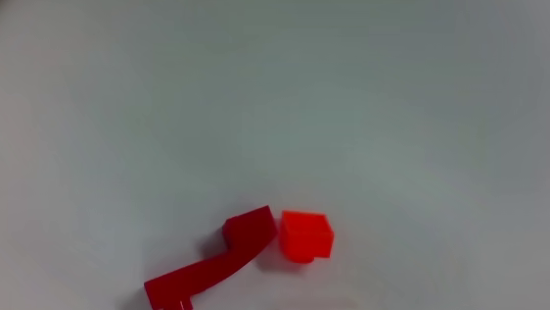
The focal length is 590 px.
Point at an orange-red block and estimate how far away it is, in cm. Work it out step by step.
Pixel: (307, 235)
Edge pixels: (279, 235), (333, 240)
Size in pixels = sqrt((333 - 279)**2 + (240 - 235)**2) = 54 px
Physical size ~ 1.8 cm
Distance = focal length * physical size / size in pixels = 590 * 1.8 / 54 = 19.7 cm
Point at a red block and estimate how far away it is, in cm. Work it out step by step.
Pixel: (249, 232)
Edge pixels: (152, 308), (272, 216)
Size in pixels = sqrt((272 - 152)**2 + (308 - 216)**2) = 151 px
Physical size ~ 4.8 cm
Distance = focal length * physical size / size in pixels = 590 * 4.8 / 151 = 18.8 cm
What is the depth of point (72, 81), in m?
0.213
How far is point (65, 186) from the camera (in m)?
0.204
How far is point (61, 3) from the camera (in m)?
0.220
